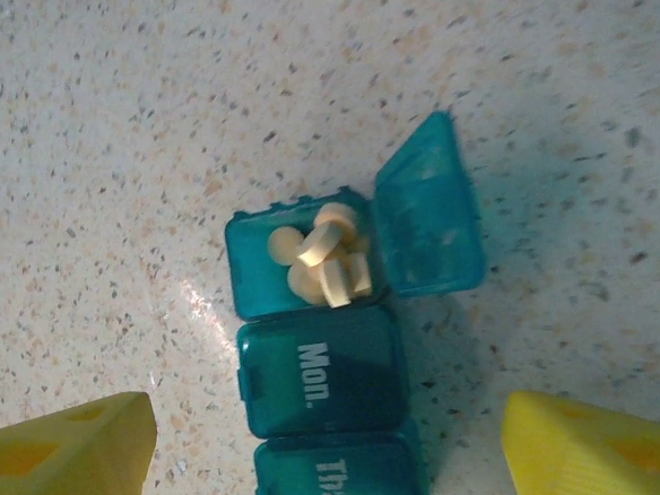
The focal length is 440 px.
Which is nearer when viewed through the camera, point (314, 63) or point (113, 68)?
point (314, 63)

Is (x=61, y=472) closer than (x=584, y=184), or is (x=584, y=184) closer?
(x=61, y=472)

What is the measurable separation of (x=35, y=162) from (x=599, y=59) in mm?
188

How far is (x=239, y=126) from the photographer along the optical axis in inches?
5.52

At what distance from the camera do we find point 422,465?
11.2 cm

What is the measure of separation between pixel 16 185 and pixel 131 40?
0.072 m

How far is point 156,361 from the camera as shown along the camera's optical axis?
14.4 cm

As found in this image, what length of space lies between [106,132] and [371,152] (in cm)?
9.6

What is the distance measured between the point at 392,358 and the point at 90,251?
11.3cm

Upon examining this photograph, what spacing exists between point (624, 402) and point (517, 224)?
0.162ft

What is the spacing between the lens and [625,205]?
109 millimetres

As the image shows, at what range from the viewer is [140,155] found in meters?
0.150

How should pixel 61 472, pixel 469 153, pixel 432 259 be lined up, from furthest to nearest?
pixel 469 153 → pixel 432 259 → pixel 61 472

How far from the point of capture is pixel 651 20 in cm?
11.0

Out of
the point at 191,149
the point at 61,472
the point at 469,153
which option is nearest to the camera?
the point at 61,472

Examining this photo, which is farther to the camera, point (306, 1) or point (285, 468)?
point (306, 1)

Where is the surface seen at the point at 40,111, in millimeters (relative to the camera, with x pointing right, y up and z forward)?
(-111, 52, 165)

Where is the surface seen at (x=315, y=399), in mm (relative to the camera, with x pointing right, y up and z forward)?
(-4, -38, 110)

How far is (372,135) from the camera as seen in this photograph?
0.419 feet

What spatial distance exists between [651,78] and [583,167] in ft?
0.086

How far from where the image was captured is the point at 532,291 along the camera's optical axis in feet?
0.372

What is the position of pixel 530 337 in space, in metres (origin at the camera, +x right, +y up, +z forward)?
(0.051, -0.023, 0.113)

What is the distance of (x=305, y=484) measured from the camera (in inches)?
4.33
